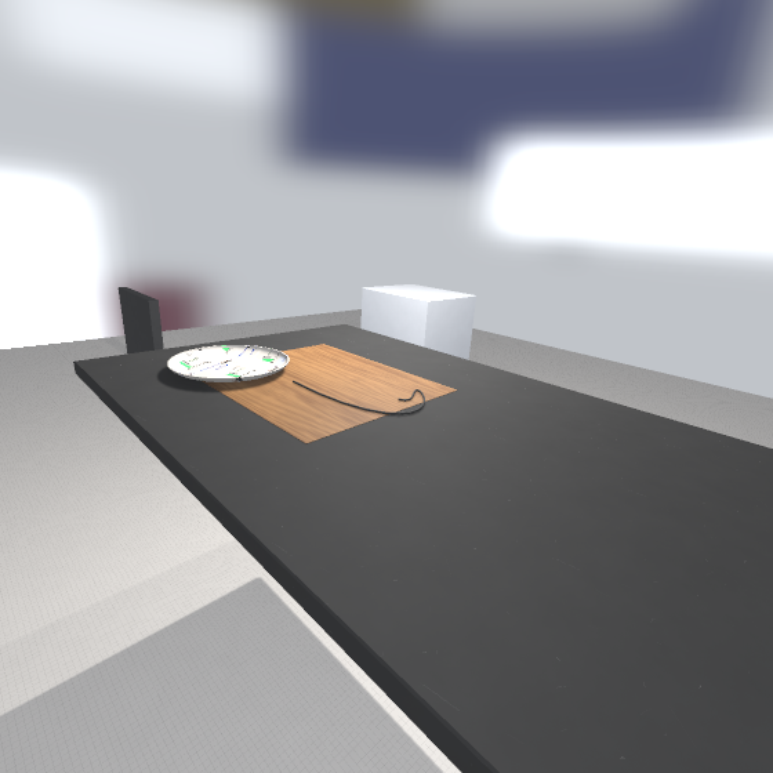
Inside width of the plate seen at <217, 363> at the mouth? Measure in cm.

23

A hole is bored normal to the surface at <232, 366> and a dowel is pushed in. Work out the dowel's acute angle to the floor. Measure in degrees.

90

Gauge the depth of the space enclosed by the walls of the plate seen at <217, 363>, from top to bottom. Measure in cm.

2

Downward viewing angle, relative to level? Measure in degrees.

20

